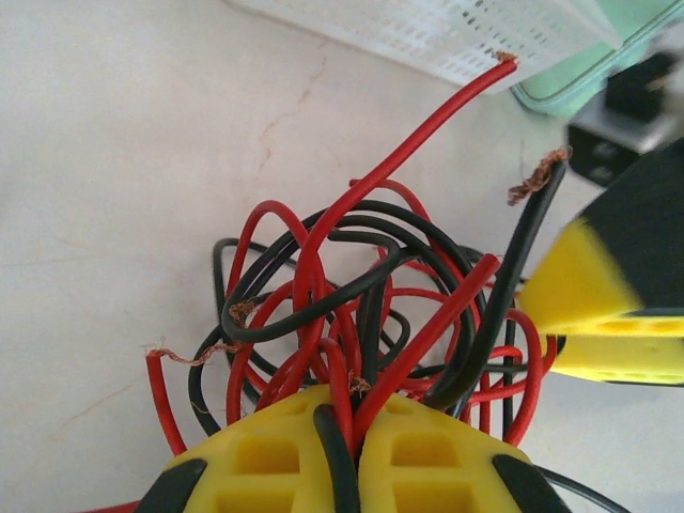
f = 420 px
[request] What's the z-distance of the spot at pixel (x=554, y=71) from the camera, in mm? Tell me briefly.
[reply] Maybe 424 mm.
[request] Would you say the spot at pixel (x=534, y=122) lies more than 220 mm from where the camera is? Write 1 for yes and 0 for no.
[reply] 1
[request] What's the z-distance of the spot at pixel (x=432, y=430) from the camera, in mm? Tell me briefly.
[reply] About 72 mm.
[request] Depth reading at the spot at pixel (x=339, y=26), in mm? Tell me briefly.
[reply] Maybe 268 mm.
